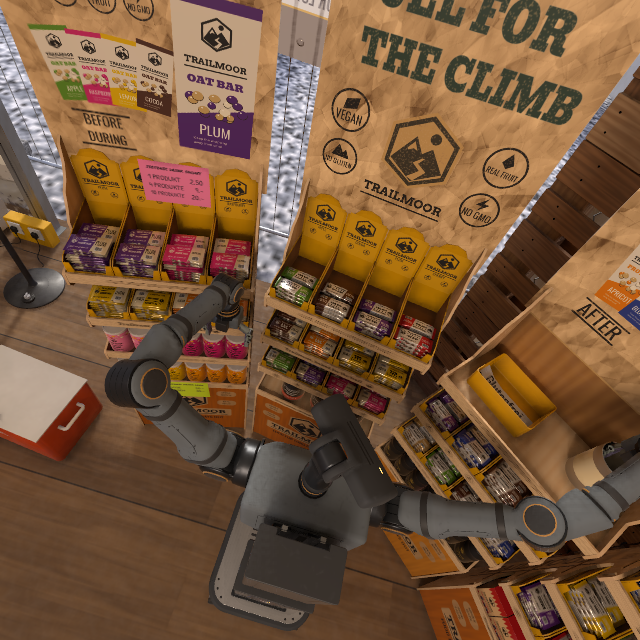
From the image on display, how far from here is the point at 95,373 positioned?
7.020 feet

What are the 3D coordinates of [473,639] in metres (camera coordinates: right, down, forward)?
(0.575, 1.197, 1.432)

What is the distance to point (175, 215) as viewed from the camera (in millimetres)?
1204

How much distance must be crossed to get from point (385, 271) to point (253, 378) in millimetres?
1331

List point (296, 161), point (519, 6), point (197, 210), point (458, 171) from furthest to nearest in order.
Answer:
point (296, 161) → point (197, 210) → point (458, 171) → point (519, 6)

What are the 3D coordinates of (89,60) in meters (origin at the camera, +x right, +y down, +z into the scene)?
(-0.521, -0.586, 0.863)

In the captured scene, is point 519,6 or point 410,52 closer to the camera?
point 519,6

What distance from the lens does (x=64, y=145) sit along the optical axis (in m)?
1.021

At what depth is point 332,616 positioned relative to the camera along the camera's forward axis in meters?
1.691

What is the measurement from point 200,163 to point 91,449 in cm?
159.2

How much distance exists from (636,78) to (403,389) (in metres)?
1.123

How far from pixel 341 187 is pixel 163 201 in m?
0.546

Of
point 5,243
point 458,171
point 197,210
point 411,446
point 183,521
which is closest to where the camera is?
point 458,171

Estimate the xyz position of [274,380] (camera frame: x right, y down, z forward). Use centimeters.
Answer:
(-20.7, 27.5, 173.6)

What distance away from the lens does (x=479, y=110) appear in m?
0.809

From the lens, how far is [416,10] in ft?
2.389

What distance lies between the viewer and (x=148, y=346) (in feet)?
2.399

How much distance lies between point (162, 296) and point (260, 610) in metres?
1.240

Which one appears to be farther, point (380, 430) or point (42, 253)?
point (42, 253)

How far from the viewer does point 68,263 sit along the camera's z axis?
1.057 meters

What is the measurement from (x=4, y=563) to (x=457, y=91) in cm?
233.9

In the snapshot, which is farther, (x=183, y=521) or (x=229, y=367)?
(x=183, y=521)

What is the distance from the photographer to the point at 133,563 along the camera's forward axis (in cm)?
167.6
